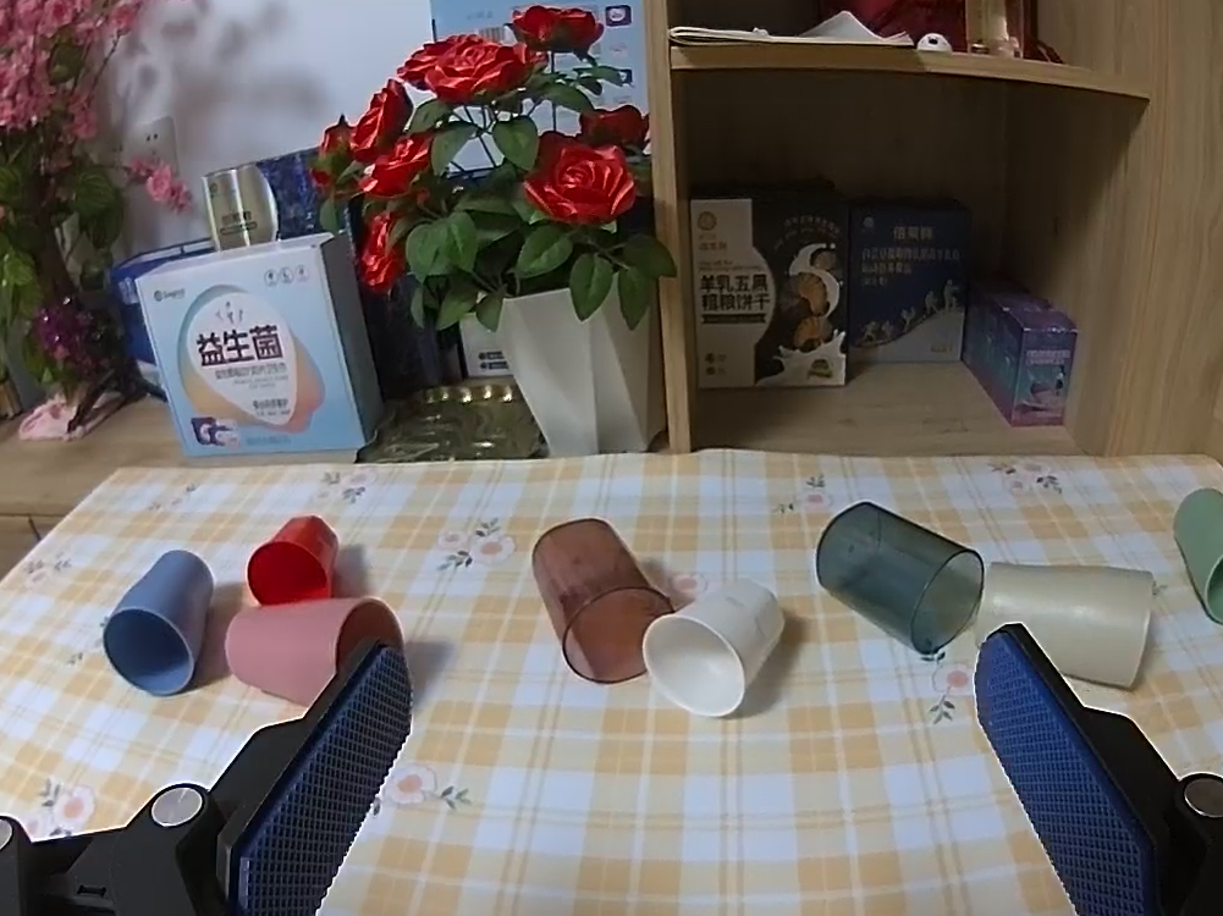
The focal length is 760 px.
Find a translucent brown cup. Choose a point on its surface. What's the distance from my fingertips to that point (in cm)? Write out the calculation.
Where the fingertips would meet: pixel (693, 654), depth ≈ 12.9 cm
Translucent brown cup: pixel (600, 602), depth ≈ 41.2 cm
Forward = object depth - fingertip depth = 41.2 - 12.9 = 28.3 cm
Right of the fingertips ≈ -4.9 cm
Down from the fingertips ≈ 5.0 cm
Straight-line distance = √(forward² + right² + down²) = √(28.3² + (-4.9)² + 5.0²) = 29.2 cm
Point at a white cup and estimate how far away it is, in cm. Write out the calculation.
Position in the image: (701, 651)
Edge pixels: (674, 702), (743, 582)
Size in the image = √((743 - 674)² + (702 - 582)²) = 138 px
Real size ≈ 8.2 cm
Distance from the camera = focal length × real size / size in the image = 760 × 8.2 / 138 = 45.2 cm
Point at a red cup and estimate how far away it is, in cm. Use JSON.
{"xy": [287, 569], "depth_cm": 49.5}
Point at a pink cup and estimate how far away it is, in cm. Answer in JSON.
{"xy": [287, 651], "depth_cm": 38.5}
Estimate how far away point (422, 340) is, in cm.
88.9
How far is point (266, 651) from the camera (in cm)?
39.2
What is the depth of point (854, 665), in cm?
44.2
